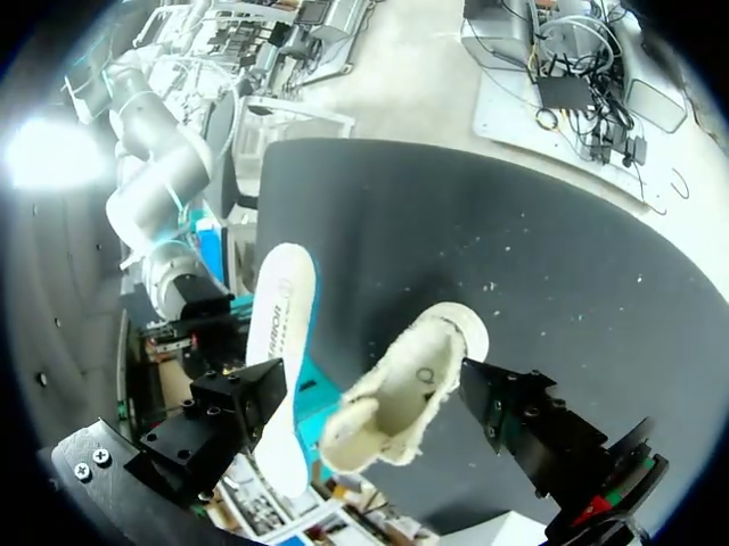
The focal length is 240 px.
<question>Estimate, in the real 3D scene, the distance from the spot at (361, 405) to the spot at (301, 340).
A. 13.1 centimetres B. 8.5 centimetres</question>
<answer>A</answer>
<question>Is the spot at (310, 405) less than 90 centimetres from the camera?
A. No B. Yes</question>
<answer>B</answer>
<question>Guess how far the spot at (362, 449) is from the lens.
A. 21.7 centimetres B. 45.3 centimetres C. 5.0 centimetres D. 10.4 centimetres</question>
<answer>A</answer>
